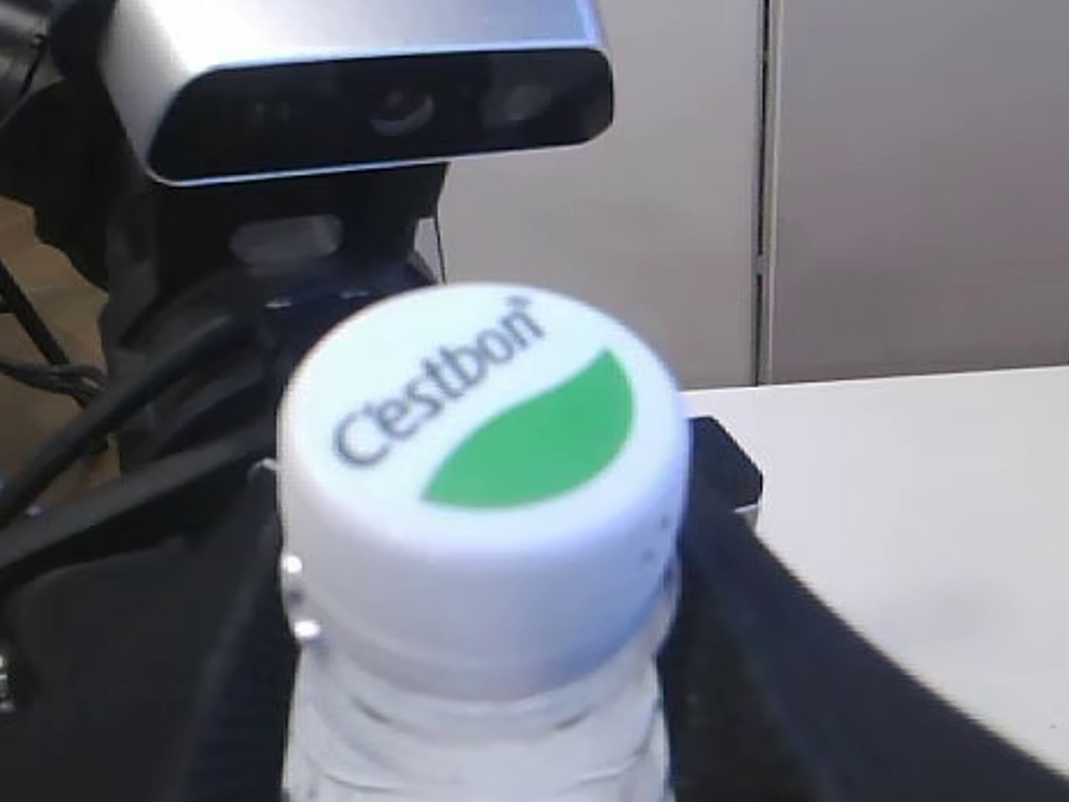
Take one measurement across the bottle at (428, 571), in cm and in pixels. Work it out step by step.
True size ≈ 3.3 cm
Endpoints: (282, 571), (673, 571)
Apparent size = 673 - 282 = 391 px
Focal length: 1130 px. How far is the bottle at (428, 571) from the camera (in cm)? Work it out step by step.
Distance from the camera = focal length * true size / apparent size = 1130 * 3.3 / 391 = 9.5 cm
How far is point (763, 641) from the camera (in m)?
0.083
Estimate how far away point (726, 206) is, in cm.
129.2
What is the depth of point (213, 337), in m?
0.203
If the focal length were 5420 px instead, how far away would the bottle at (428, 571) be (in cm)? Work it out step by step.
Distance from the camera = focal length * true size / apparent size = 5420 * 3.3 / 391 = 45.7 cm
